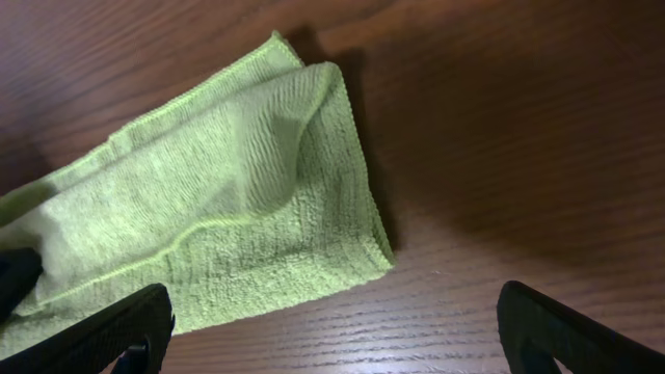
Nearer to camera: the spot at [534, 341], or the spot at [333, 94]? The spot at [534, 341].
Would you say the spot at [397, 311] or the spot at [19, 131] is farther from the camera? The spot at [19, 131].
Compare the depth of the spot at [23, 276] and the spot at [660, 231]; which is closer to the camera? The spot at [660, 231].
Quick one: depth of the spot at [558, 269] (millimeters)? 127 millimetres.
